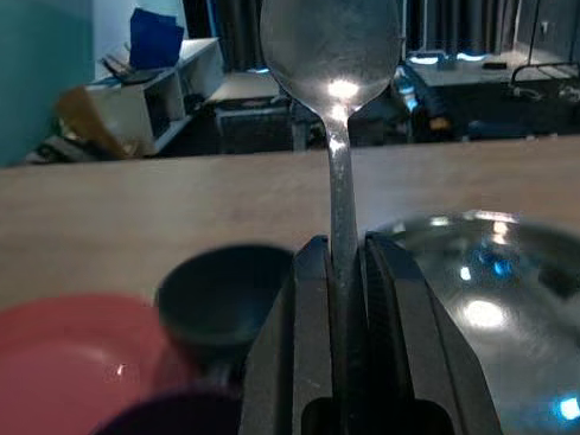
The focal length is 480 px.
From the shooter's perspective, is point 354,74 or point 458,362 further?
point 354,74

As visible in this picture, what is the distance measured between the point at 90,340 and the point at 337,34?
272 mm

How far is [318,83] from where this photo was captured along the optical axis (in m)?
0.136

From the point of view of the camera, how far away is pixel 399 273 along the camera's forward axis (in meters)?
0.084

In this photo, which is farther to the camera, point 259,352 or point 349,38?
point 349,38

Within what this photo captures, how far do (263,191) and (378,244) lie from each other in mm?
448

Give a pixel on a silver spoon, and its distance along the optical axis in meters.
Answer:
(330, 8), 0.135 meters

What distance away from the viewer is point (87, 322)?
33.5 cm

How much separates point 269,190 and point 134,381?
29.0 centimetres

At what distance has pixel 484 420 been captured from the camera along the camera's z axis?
6.8 centimetres

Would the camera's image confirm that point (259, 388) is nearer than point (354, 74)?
Yes

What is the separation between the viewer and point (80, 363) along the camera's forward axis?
1.014ft

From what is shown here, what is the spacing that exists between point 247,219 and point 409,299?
1.339 feet

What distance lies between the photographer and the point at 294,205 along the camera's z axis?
0.500m

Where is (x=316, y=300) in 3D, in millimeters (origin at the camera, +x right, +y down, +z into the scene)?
(4, 13, 79)

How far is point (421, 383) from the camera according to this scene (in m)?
0.068

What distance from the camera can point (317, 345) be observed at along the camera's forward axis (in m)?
0.072

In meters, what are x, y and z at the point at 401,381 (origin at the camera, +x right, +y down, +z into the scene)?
(0.016, 0.023, 0.071)
